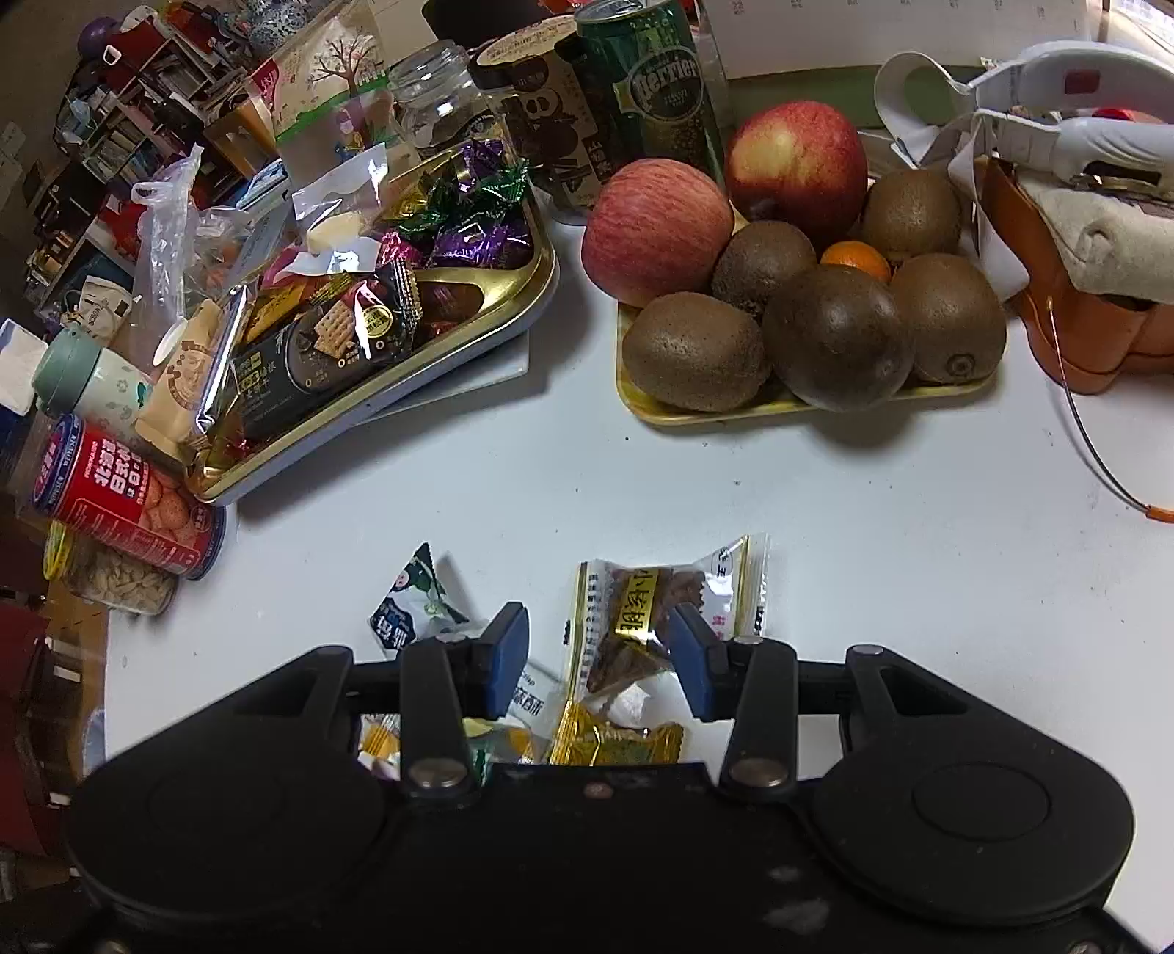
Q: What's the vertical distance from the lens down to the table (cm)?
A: 22.4 centimeters
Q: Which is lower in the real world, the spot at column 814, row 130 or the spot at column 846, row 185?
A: the spot at column 846, row 185
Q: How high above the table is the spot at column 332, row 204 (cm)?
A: 9.9 centimeters
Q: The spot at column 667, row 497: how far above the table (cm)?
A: 0.0 centimeters
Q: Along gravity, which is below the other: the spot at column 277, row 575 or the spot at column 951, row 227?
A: the spot at column 277, row 575
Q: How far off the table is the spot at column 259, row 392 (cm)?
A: 7.5 centimeters
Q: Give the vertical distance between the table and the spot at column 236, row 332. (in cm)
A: 8.4 centimeters
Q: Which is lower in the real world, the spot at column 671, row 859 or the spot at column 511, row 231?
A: the spot at column 511, row 231
